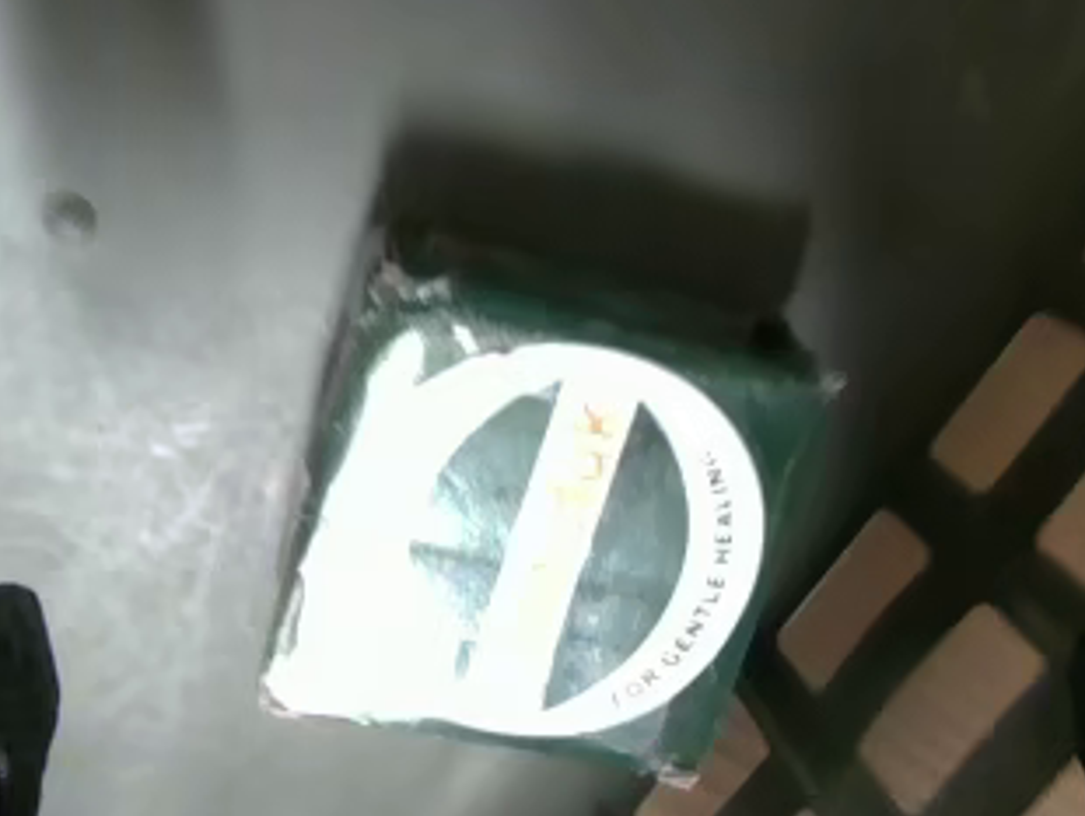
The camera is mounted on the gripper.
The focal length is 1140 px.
- Grasp planning: width of the green ointment box @ (572, 422)? (in centimetres) Return JSON.
- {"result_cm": 6.2}
